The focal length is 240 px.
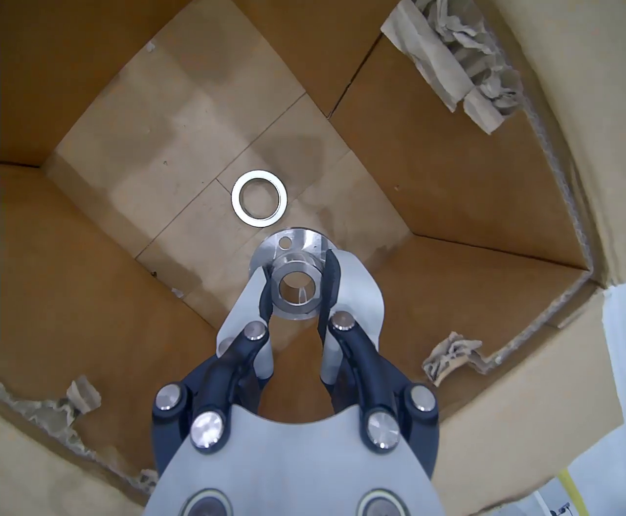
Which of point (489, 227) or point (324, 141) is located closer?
point (489, 227)

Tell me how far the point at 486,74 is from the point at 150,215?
0.842ft

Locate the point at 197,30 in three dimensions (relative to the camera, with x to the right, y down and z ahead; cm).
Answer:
(-9.1, -20.0, 18.7)

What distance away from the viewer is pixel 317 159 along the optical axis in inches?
8.77

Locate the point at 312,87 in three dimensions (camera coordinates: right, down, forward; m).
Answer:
(0.008, -0.144, 0.188)

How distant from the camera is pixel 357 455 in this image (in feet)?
0.181

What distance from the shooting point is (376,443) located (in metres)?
0.055

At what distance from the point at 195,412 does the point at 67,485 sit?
0.337ft

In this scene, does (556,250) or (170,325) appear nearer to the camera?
(556,250)

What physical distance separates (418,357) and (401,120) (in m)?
0.142

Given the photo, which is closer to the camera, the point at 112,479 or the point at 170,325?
the point at 112,479

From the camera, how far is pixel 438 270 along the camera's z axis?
0.181m

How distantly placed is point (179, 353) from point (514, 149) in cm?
24.7

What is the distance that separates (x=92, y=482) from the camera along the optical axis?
0.323 ft

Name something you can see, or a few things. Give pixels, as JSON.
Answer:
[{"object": "flat metal ring", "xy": [259, 198]}, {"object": "shiny metal flanged fitting", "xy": [295, 274]}]

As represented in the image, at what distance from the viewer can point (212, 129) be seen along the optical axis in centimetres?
20.8

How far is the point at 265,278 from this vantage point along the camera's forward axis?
4.27 inches

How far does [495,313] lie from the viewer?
0.123m
